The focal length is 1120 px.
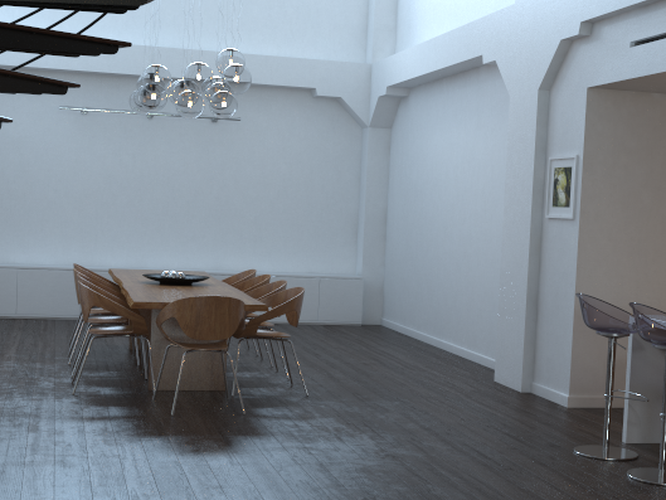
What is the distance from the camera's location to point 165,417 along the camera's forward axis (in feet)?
24.9

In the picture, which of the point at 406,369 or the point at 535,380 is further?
the point at 406,369

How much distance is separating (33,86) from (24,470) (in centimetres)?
204

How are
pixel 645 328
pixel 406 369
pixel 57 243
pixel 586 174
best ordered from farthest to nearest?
pixel 57 243 → pixel 406 369 → pixel 586 174 → pixel 645 328

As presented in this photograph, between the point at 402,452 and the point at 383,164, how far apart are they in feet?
26.1

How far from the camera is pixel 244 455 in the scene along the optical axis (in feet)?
21.5

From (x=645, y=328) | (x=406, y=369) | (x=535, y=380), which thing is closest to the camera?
(x=645, y=328)

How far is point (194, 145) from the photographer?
557 inches

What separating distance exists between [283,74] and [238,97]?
0.66 metres

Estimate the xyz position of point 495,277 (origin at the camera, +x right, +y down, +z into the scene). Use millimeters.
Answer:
(1578, 270, 10843)

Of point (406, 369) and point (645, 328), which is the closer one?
point (645, 328)

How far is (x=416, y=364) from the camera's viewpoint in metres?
10.8

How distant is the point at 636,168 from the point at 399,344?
4.34m

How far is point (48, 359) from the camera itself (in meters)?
10.0

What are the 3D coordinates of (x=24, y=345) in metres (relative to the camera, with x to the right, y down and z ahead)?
(-3.02, 0.94, 10.90)

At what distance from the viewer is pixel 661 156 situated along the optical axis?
8.85 m

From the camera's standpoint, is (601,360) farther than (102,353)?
No

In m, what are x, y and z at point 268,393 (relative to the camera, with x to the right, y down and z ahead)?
(-0.51, 1.13, 8.76)

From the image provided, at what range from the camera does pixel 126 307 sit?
8.91m

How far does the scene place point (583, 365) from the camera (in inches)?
346

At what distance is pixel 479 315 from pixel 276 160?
4.27 meters

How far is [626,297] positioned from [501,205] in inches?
86.5

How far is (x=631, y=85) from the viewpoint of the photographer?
8.39m
